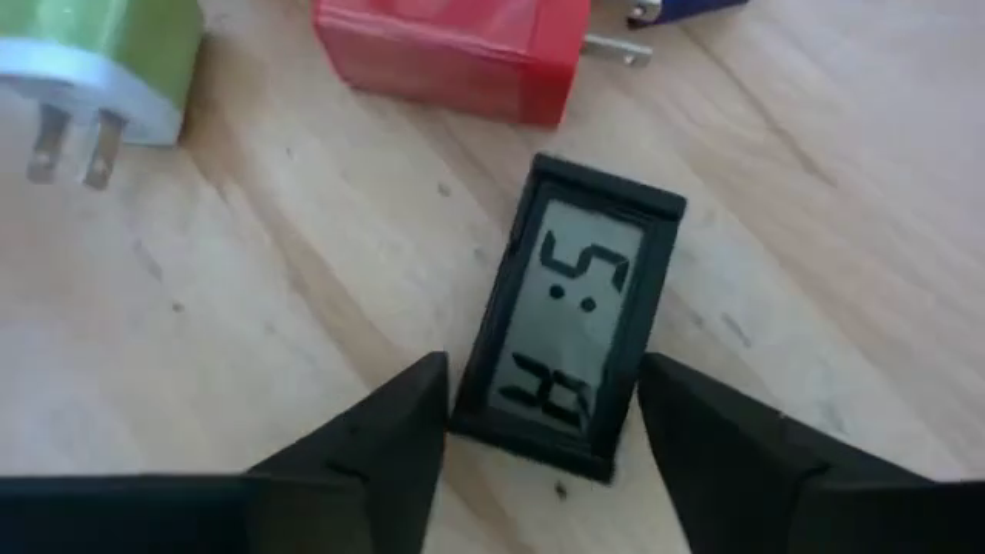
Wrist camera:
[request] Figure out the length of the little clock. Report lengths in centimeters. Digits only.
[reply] 5.9
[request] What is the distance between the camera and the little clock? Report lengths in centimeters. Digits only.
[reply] 10.4
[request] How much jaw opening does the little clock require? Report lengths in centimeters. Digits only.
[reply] 3.3
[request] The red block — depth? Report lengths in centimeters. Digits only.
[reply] 10.1
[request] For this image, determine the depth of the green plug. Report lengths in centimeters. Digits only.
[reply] 9.7
